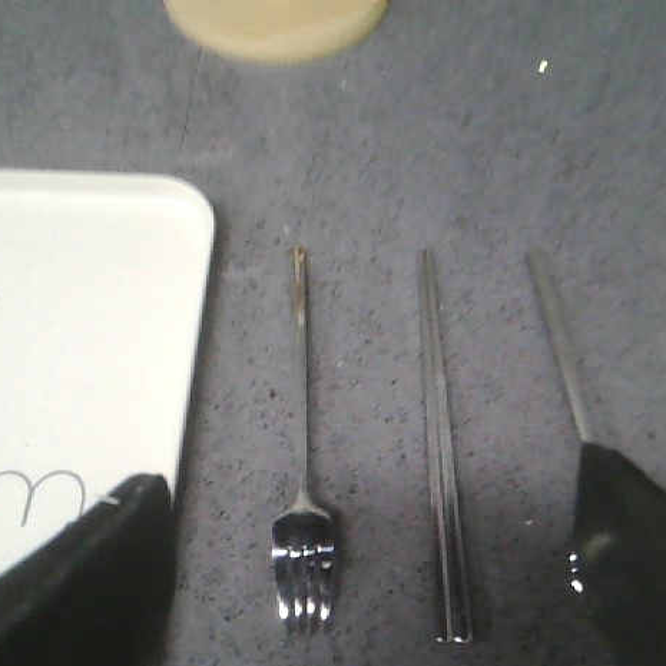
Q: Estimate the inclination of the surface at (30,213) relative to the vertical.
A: 88°
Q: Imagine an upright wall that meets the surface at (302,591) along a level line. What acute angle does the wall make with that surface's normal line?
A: 14°
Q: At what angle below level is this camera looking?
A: 62°
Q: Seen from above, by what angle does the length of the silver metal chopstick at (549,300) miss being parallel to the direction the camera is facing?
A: 5°
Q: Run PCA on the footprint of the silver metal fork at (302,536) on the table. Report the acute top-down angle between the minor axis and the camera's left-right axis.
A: 1°
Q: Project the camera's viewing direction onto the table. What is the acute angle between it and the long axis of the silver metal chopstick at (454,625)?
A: 2°
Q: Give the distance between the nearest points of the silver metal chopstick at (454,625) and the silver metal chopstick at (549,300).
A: 0.048 meters
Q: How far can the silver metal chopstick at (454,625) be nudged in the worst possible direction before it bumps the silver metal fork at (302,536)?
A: 0.041 meters
